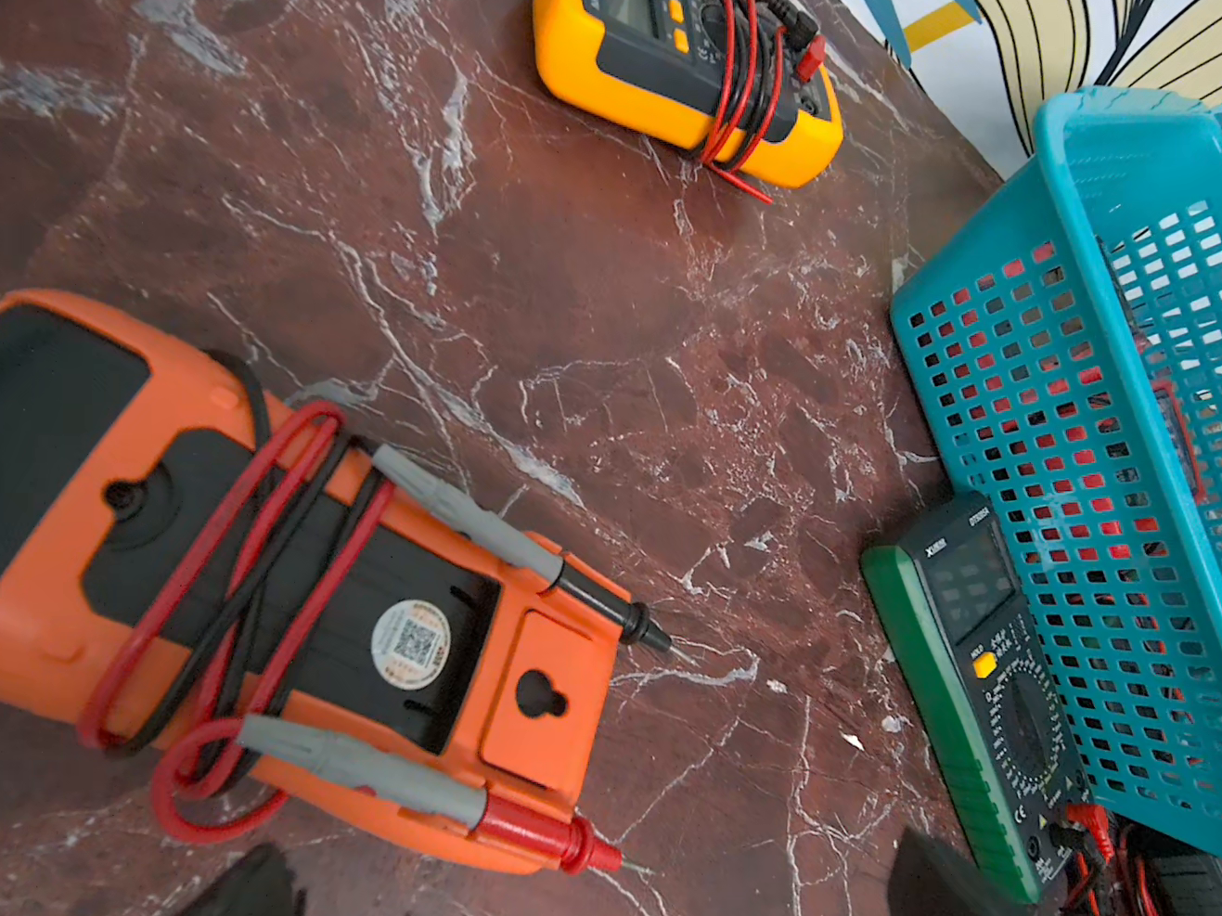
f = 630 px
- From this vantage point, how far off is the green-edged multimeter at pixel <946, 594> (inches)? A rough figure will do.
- Approximately 11 inches.
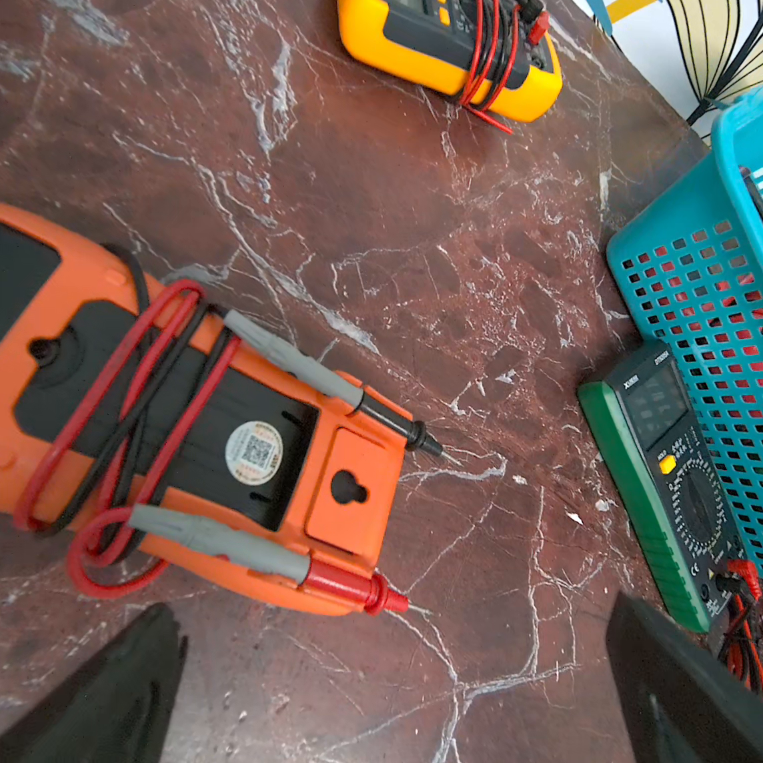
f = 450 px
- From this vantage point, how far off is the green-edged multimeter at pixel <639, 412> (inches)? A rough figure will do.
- Approximately 11 inches.
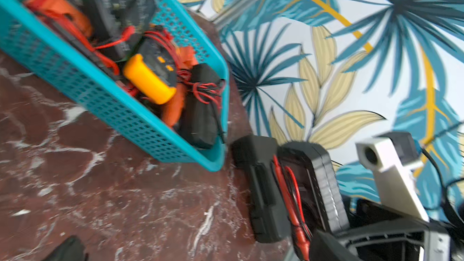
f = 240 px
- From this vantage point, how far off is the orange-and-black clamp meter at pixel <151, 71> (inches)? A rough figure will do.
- Approximately 12 inches.
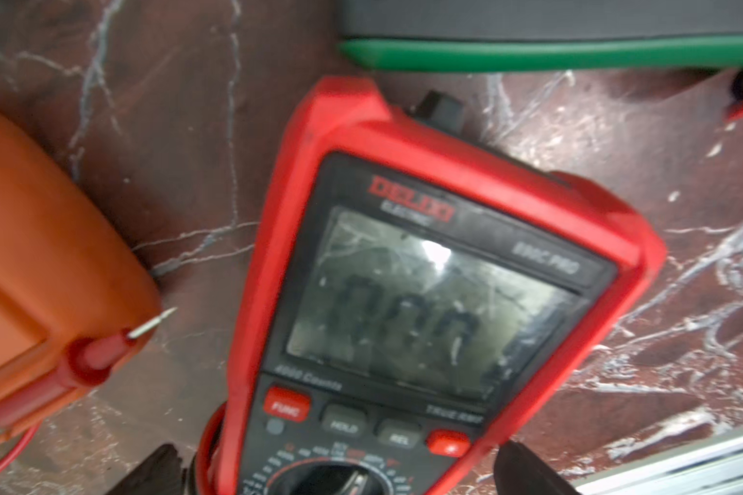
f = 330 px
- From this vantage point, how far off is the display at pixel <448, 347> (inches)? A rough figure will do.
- Approximately 3 inches.
